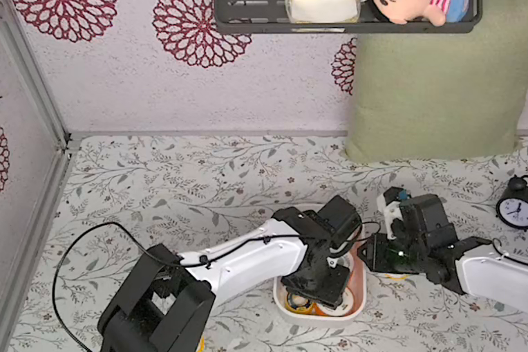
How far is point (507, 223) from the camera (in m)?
1.07
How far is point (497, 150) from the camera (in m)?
1.19
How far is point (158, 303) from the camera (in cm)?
57.1
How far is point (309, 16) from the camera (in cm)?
92.1
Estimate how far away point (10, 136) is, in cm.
106.2
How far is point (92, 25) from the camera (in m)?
1.06
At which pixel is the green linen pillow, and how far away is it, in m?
(414, 95), 1.035 m
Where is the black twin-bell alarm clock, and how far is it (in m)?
(520, 205), 1.033 m
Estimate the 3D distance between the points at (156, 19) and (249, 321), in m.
0.63
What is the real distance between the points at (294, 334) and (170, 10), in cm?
68.0
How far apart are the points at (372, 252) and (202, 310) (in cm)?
41.2
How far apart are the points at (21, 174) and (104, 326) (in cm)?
69.6
